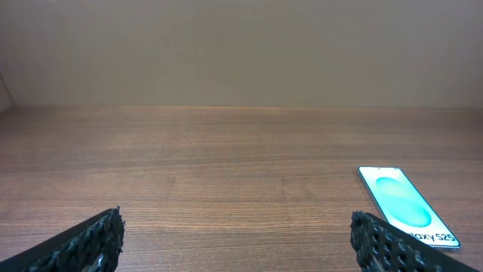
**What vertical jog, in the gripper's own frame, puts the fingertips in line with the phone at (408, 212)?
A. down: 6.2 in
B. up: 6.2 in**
A

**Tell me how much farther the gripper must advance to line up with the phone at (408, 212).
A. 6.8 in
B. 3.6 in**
A

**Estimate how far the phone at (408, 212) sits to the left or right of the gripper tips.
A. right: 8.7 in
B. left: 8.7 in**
A

